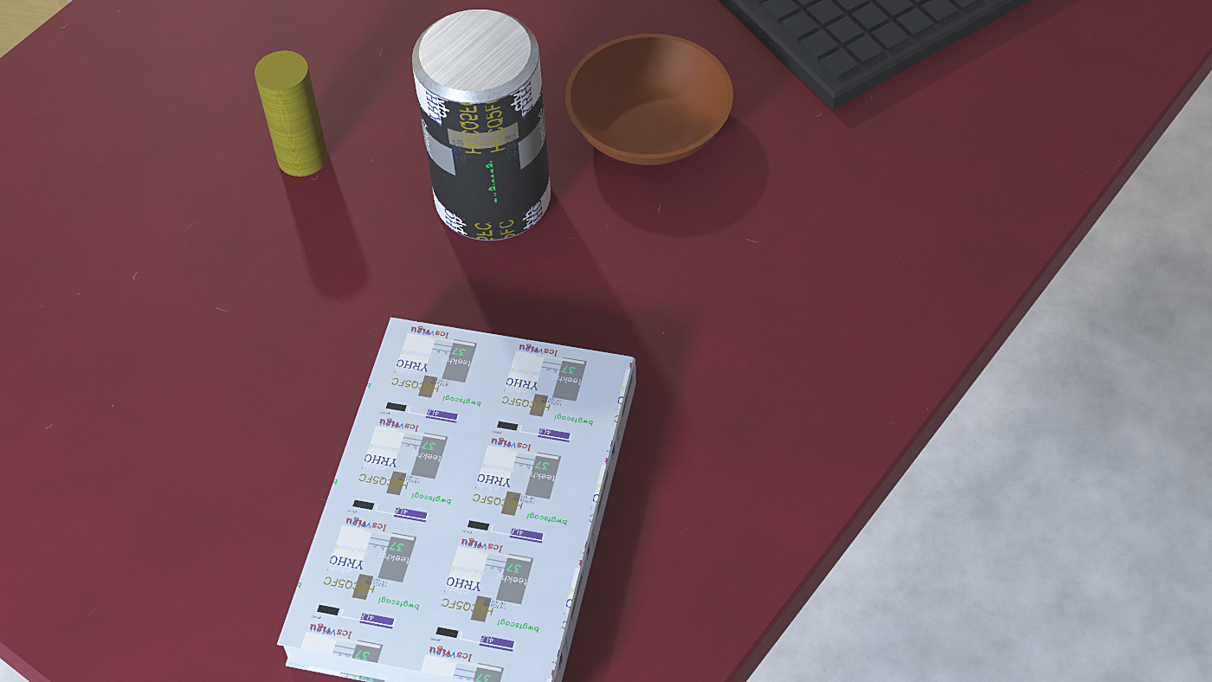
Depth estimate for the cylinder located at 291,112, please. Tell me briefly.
102.8cm, roughly.
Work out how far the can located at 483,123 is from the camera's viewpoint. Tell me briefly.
About 95.6cm.
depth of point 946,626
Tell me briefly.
171.8cm.
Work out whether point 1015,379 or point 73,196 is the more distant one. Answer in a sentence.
Point 1015,379 is further away.
